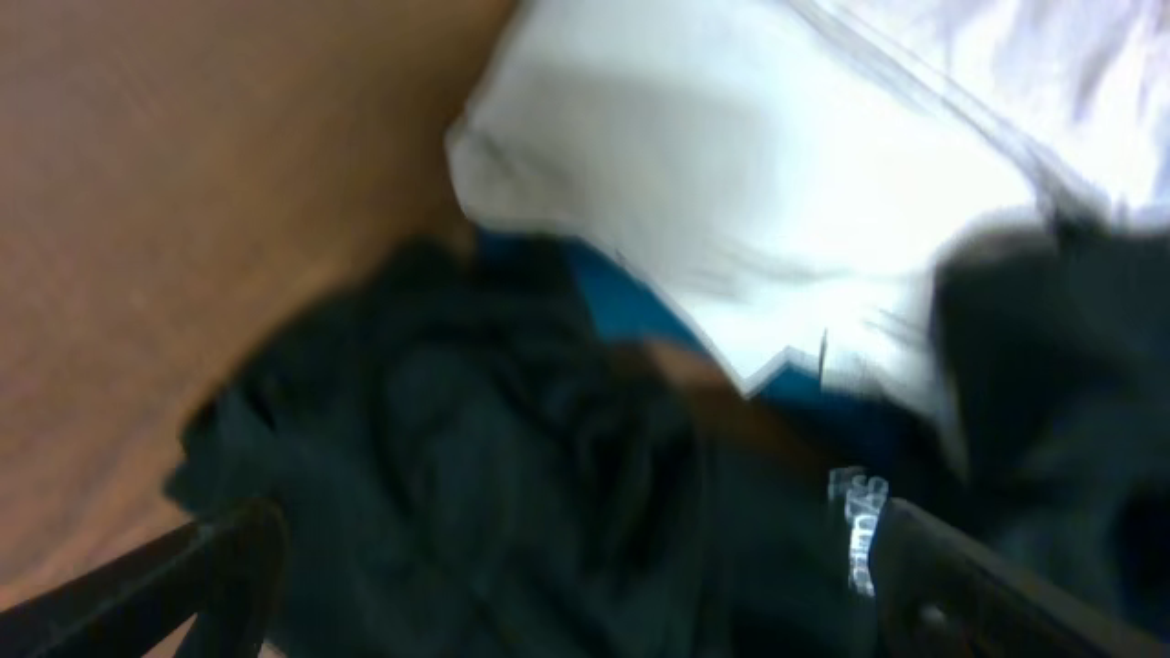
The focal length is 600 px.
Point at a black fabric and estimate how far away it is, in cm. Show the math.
Pixel: (525, 521)
Edges: (185, 450), (733, 450)
Size in the image = 733 - 185 = 548 px
Real size ≈ 21.5 cm
Depth = focal length × real size / size in the image = 600 × 21.5 / 548 = 23.5 cm
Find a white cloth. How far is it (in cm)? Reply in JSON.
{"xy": [691, 130], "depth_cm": 20.3}
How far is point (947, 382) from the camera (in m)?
0.211
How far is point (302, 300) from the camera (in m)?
0.246
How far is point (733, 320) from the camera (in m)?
0.224
